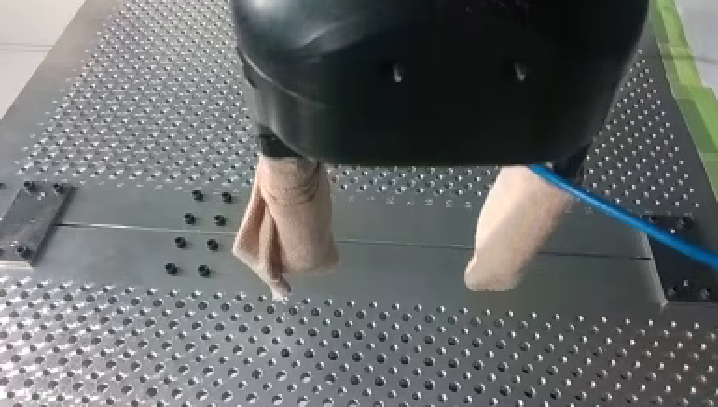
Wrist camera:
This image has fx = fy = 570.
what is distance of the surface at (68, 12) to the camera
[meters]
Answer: 1.698 meters
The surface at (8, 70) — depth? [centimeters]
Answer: 171.4 centimeters
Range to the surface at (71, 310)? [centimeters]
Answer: 50.9 centimeters
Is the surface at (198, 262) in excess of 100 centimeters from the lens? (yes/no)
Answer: no
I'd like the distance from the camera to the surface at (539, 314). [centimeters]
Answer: 49.7 centimeters
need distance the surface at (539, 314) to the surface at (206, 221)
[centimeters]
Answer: 33.3 centimeters
